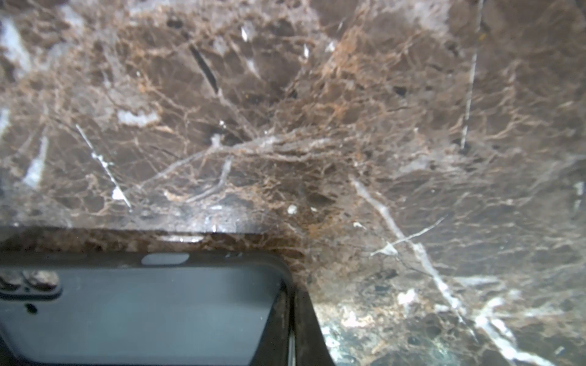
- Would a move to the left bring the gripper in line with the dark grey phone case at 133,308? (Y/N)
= Y
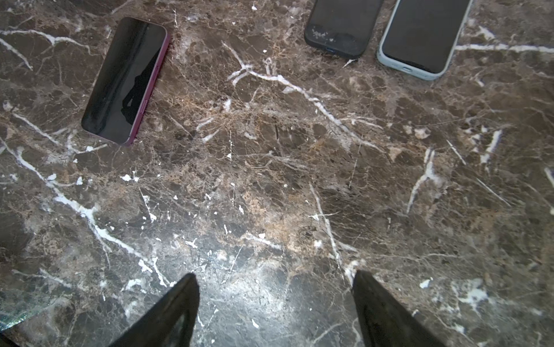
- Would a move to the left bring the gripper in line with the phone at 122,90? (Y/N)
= Y
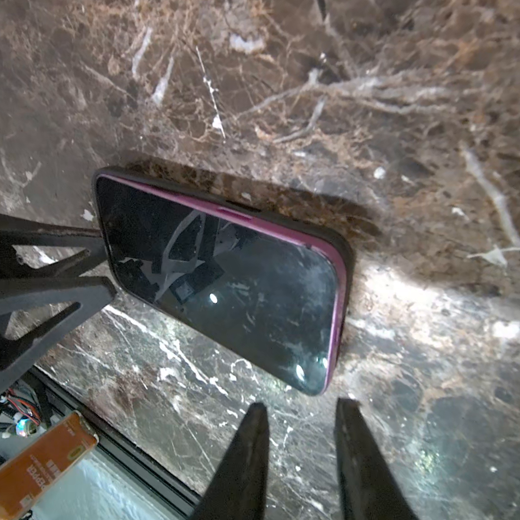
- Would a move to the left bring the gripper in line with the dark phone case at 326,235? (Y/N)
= N
